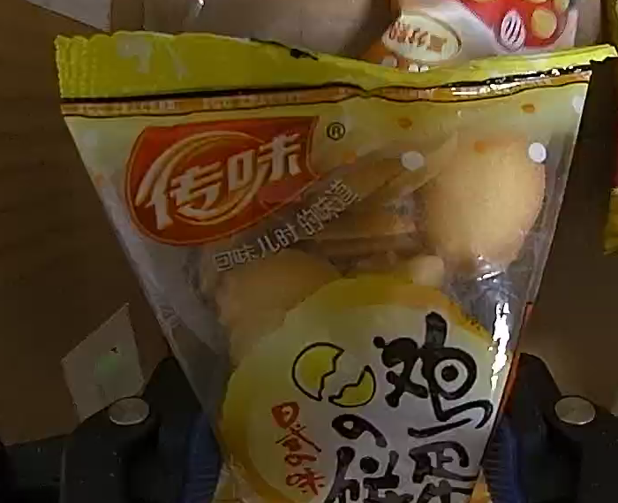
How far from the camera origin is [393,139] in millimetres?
67

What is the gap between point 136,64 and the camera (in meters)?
0.061

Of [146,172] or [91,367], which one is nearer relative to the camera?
[146,172]

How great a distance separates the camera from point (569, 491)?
2.55 inches

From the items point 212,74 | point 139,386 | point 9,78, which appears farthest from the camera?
point 139,386

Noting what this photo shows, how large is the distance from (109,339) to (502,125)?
0.123 meters

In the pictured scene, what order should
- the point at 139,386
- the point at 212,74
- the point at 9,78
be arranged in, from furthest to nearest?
the point at 139,386
the point at 9,78
the point at 212,74

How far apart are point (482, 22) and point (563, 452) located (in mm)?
118

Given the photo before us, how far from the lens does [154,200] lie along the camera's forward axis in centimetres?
6.8

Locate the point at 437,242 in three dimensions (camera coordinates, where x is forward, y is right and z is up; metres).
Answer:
(0.070, 0.017, 0.001)

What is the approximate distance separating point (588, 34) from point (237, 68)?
0.151 m

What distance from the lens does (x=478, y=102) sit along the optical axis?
0.065m

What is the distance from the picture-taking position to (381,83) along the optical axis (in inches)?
2.54

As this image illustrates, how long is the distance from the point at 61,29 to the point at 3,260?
0.060 metres

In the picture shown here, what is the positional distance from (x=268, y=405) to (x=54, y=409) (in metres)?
0.069

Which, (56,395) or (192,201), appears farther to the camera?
(56,395)

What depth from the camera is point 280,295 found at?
0.073 m

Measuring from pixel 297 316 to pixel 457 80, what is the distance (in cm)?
3.7

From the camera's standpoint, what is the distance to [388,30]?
142 millimetres

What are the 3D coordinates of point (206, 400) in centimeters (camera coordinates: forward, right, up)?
(8.1, -1.6, -2.3)

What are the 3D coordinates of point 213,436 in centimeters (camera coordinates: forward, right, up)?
(8.4, -1.5, -3.0)

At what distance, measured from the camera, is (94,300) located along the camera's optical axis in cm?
14.0

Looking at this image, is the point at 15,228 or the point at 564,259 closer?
the point at 15,228
